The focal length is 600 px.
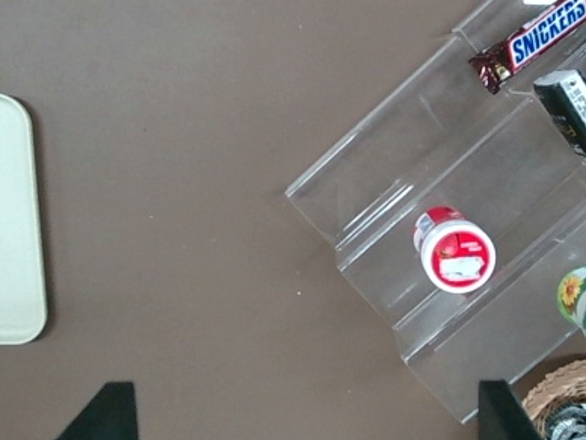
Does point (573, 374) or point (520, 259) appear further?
point (573, 374)

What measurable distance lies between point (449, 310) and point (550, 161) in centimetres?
18.5

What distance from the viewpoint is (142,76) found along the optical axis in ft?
1.954

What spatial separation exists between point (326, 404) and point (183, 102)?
34.7 centimetres

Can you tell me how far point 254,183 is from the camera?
0.606m

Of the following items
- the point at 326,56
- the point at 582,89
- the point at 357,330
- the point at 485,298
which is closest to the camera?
the point at 582,89

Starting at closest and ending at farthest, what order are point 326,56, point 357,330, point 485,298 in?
point 485,298, point 326,56, point 357,330

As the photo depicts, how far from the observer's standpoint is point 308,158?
59.6 cm

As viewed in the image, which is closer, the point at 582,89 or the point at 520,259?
the point at 582,89

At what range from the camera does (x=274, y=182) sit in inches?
23.79

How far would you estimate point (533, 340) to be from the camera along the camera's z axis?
525 mm

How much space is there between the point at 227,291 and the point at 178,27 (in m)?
0.267

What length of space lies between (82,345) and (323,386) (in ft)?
0.840

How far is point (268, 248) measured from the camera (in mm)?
619

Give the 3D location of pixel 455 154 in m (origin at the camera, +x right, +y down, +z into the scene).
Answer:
(0.160, -0.064, 0.578)

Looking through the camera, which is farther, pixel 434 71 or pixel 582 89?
pixel 434 71

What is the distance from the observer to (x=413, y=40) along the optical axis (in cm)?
56.2

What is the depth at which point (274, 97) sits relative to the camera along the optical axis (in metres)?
0.587

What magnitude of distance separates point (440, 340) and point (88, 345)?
0.368 meters

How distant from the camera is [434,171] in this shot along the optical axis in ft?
1.908

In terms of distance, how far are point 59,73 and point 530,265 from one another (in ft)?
1.568

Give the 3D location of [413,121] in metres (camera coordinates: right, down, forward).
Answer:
(0.118, -0.096, 0.577)

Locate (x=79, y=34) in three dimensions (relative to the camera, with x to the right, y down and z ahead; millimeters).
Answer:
(-206, -181, 594)
